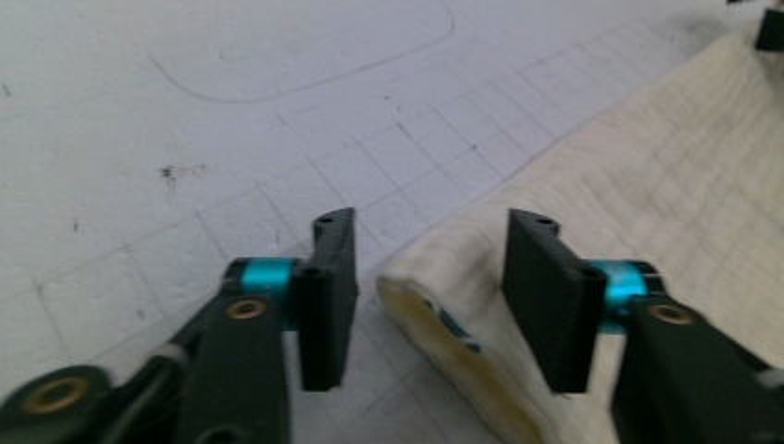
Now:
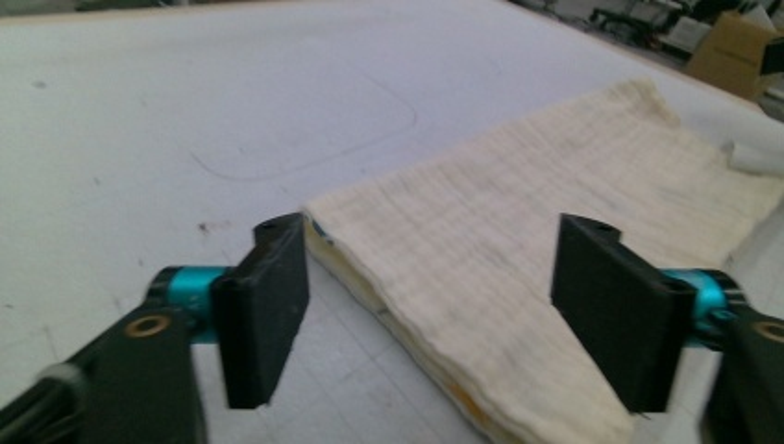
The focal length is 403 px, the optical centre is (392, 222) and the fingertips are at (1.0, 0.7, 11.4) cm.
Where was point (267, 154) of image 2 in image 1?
[257, 65]
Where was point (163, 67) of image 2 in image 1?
out of view
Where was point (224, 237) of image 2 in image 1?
[198, 190]
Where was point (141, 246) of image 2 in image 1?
[76, 201]
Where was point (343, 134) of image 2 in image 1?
[360, 41]
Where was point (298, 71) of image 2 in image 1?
out of view
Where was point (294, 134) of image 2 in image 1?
[295, 36]
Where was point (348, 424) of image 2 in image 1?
out of view
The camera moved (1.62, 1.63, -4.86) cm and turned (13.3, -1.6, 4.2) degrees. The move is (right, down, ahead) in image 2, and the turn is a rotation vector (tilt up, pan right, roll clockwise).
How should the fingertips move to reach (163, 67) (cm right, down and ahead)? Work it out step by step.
Match in image 1: out of view, so can't triangulate
Depth by eye ≈ 26.6 cm
Right of the camera ≈ -15.3 cm
Down from the camera ≈ -10.3 cm
Offset = (right, down, depth) − fingertips = (-15.3, -10.3, 26.6) − (1.0, 0.7, 11.4) = (-16.3, -11.0, 15.2) cm
Would closing now pinch that exact spot? no
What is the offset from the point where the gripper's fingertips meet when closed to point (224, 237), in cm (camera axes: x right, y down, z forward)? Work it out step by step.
Match in image 1: (198, 190)
Lens distortion: small
With the camera's turn undone = (198, 190) rotated by (-13.3, 1.6, -4.2) degrees = (211, 298)
Disparity in y = 298 − 237 = 61 px
Pixels from centre = 298 − 222 = 76 px
Depth = (focal length × move down − pixels from centre × move ahead) ÷ disparity = (403 × 1.63 − 76 × (-4.86)) ÷ 61 = (656.89 − (-369.36)) ÷ 61 = 1026.25 ÷ 61 = 16.8 cm
Right of the camera = (x − centre x) × depth ÷ focal length = (224 − 392) × 16.8 ÷ 403 = -7.0 cm
Down from the camera = (y − centre y) × depth ÷ focal length = (237 − 222) × 16.8 ÷ 403 = 0.6 cm
Offset = (right, down, depth) − fingertips = (-7.0, 0.6, 16.8) − (1.0, 0.7, 11.4) = (-8.0, -0.1, 5.4) cm
Would closing now pinch that exact spot? no
